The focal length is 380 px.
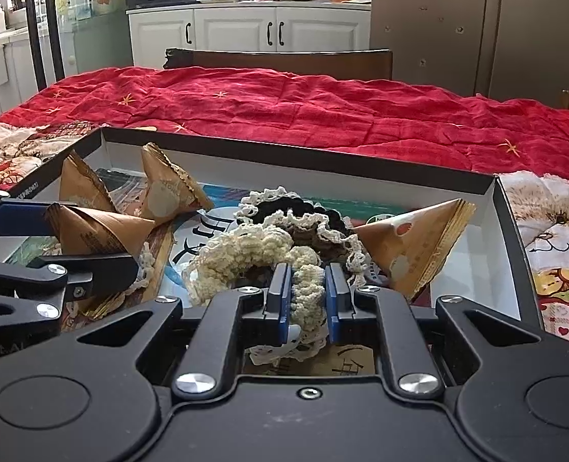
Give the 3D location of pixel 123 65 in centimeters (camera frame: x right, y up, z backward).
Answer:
(-99.1, 96.2, -199.3)

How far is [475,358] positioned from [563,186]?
0.290m

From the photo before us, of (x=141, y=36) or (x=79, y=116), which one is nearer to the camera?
(x=79, y=116)

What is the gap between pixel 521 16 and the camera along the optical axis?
36.52 inches

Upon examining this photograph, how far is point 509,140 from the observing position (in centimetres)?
34.0

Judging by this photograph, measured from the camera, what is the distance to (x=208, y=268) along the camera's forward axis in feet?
0.504

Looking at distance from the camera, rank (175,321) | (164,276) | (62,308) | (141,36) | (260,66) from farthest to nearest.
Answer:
(141,36)
(260,66)
(164,276)
(62,308)
(175,321)

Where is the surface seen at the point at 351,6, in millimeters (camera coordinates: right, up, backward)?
(283, 963, -1419)

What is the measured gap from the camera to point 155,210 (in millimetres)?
228

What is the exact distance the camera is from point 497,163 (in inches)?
11.99

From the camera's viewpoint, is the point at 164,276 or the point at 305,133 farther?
the point at 305,133

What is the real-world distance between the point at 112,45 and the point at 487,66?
1.974 meters

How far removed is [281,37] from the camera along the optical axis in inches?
62.66

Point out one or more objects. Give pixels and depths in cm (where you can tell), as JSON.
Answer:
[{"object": "dark scrunchie", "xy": [307, 207]}, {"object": "shallow black-rimmed box", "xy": [311, 160], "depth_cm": 25.6}, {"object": "bear-print red quilt", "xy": [362, 114], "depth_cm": 39.9}, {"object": "cream scrunchie", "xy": [306, 293], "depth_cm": 13.4}]

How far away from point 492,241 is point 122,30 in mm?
2340

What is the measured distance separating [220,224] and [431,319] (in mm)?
177

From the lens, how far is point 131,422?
4.8cm

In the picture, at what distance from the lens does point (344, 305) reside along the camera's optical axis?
102 mm
